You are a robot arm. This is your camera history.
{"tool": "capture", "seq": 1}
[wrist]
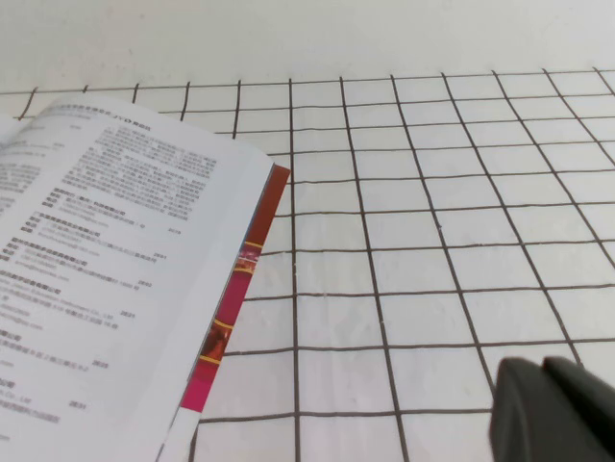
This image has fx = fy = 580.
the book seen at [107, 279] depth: 317 mm
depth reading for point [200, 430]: 277 mm
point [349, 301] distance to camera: 339 mm
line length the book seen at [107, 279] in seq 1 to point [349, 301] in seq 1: 137 mm
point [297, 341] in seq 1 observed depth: 317 mm
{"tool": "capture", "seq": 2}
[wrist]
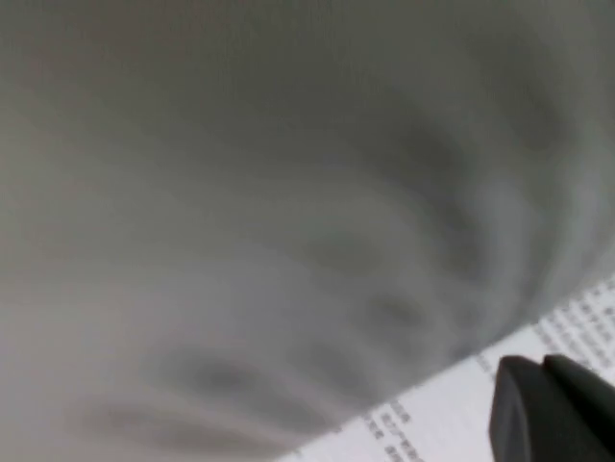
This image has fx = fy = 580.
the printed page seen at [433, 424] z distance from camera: 183 mm
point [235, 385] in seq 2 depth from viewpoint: 196 mm
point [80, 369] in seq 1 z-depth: 285 mm
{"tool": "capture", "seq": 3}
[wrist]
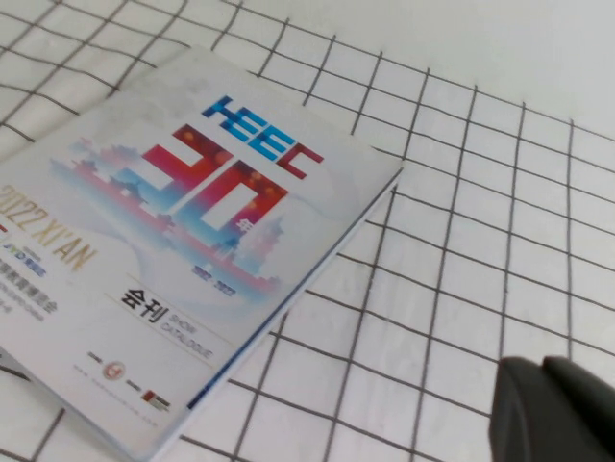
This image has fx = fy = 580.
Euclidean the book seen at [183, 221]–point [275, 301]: 89 mm
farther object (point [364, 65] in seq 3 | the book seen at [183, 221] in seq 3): point [364, 65] in seq 3
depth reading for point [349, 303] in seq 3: 400 mm
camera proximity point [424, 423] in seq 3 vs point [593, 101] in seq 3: point [424, 423] in seq 3
